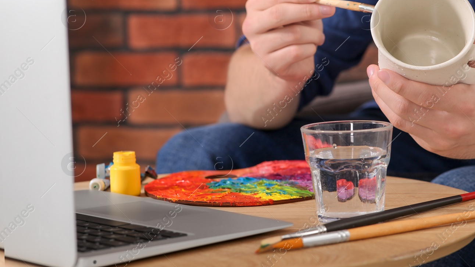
> Next: the brush with wooden handle at pixel 376,230 or the white ceramic cup, which is closer to the camera?
the brush with wooden handle
